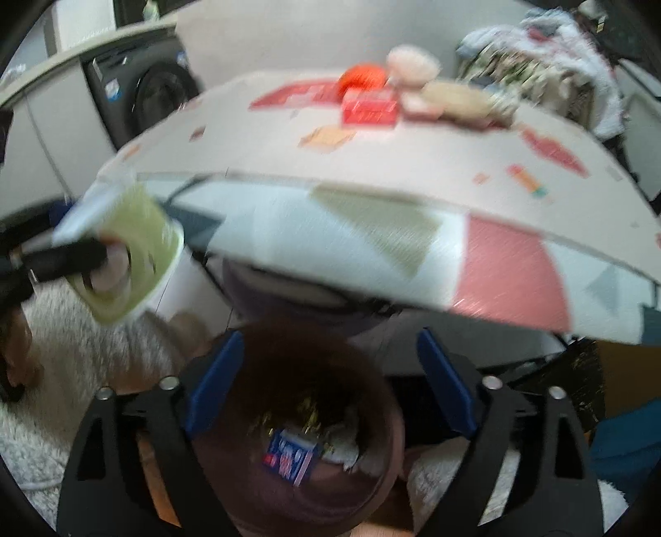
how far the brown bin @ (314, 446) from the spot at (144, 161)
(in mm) 504 millimeters
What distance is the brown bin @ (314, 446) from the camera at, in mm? 337 millimeters
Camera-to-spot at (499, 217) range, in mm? 138 millimeters
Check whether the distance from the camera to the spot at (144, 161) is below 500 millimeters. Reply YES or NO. YES
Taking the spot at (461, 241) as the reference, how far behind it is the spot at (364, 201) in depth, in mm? 24 millimeters
